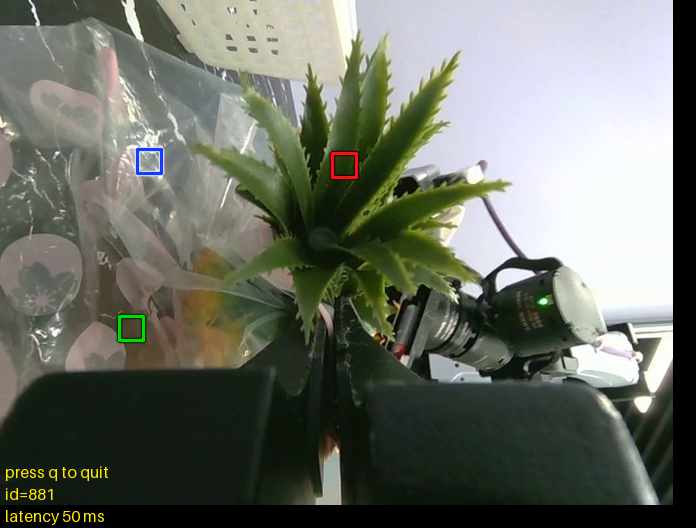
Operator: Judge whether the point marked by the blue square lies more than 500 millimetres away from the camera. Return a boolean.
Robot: False
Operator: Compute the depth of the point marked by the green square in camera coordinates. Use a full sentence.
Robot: From where the picture was taken, the point marked by the green square is about 175 millimetres away.
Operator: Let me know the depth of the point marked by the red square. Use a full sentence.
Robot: The distance from the camera to the point marked by the red square is 110 millimetres.
